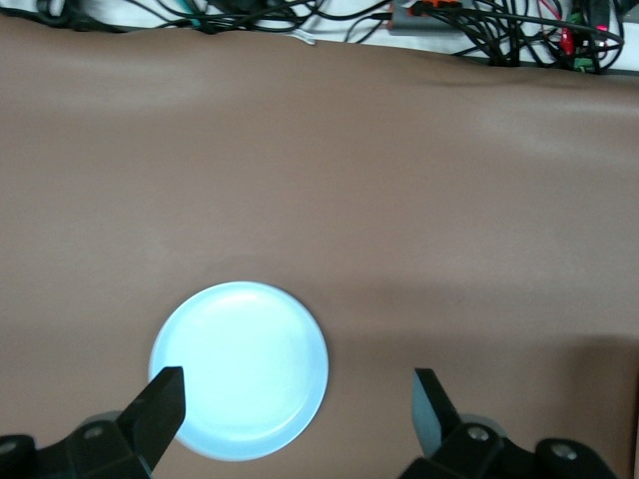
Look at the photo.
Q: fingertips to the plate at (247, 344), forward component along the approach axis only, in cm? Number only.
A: 25.3
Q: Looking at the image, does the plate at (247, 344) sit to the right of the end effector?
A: no
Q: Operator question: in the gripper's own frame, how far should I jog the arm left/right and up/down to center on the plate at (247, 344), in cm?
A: left: 7.3 and down: 7.1
